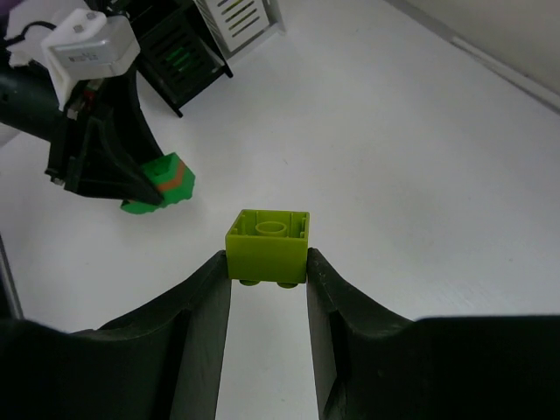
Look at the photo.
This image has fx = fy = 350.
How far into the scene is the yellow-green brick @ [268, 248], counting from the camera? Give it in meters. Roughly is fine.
0.13 meters
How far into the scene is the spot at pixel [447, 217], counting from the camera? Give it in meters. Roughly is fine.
0.38 meters
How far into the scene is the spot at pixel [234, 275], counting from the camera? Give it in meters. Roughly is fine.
0.14 meters
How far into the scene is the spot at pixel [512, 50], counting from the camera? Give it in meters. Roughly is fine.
0.43 meters
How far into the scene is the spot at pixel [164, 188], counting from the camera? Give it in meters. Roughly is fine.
0.34 meters
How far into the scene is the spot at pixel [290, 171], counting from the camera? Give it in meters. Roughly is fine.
0.45 meters
